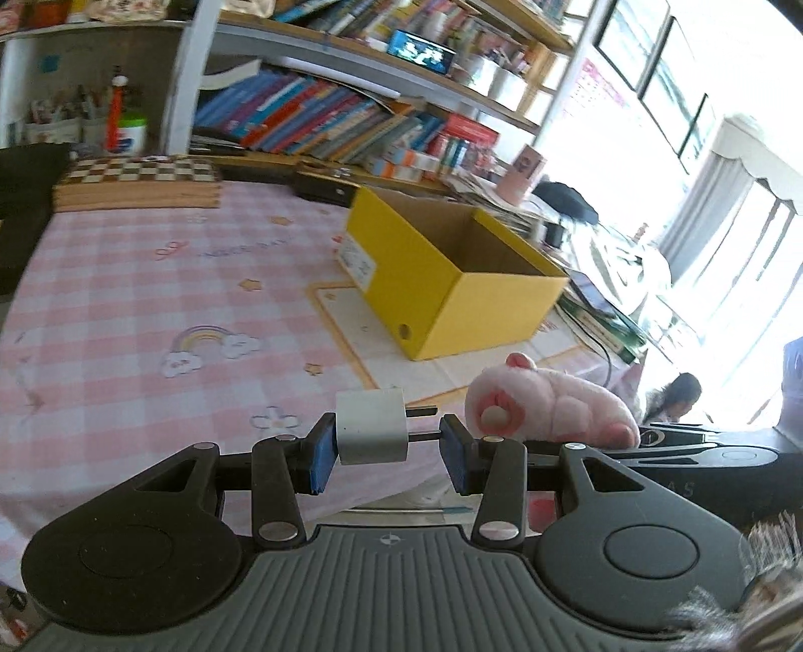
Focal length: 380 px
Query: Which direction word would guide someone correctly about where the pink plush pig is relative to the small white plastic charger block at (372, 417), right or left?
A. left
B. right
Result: B. right
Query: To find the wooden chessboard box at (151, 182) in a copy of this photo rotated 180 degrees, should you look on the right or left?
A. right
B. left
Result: A. right
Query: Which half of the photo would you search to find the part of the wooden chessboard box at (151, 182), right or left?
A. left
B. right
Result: A. left
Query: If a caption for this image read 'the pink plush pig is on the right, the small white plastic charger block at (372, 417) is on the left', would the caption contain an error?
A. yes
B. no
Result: B. no
